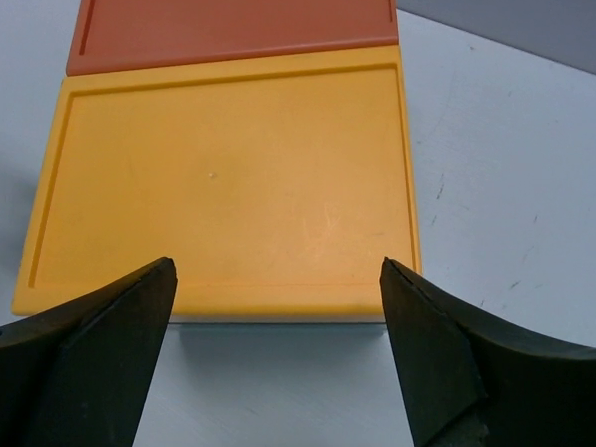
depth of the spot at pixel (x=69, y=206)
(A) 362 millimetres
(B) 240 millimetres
B
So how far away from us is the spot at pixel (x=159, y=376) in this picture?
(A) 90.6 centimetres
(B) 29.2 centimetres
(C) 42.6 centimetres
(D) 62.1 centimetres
C
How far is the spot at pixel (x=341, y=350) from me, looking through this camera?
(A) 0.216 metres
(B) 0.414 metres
B
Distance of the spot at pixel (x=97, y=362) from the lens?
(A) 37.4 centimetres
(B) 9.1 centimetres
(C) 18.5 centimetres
B
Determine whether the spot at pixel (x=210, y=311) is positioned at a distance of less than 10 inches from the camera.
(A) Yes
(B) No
A
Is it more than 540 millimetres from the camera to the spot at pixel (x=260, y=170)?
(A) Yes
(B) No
B
